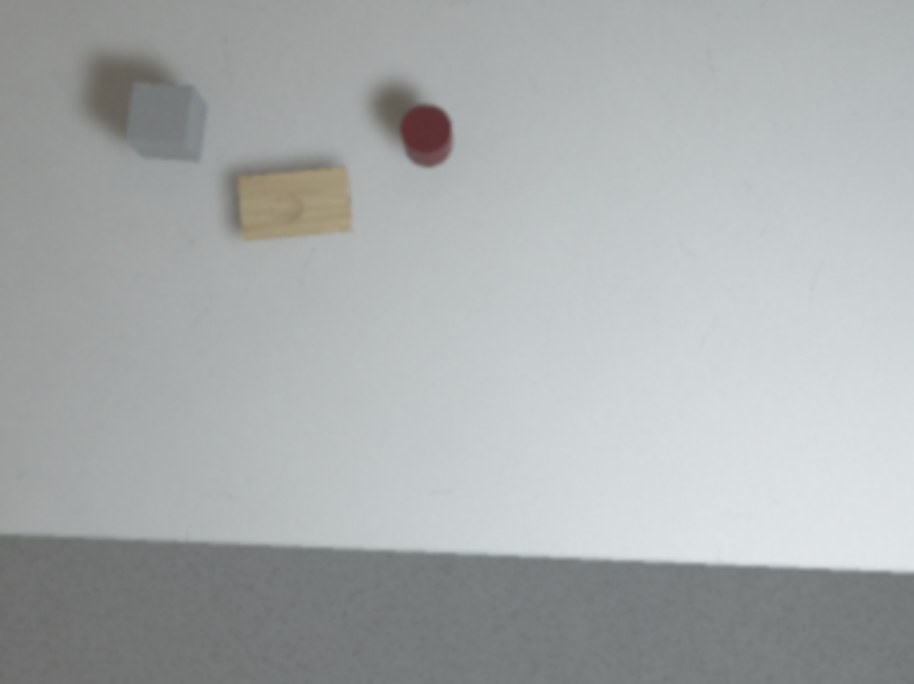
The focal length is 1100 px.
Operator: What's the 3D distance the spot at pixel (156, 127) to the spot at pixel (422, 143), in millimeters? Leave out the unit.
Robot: 163
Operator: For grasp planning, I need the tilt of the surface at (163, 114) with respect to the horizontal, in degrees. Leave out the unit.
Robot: 0
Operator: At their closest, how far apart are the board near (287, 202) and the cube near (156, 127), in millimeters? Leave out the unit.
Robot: 31
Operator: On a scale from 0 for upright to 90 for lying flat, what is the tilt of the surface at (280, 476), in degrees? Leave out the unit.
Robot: 90
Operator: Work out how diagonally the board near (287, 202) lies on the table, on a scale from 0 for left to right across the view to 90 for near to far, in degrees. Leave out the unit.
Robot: 5
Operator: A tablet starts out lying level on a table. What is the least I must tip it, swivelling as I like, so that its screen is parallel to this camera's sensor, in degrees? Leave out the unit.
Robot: 7
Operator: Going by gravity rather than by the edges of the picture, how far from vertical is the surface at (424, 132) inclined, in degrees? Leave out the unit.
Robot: 90
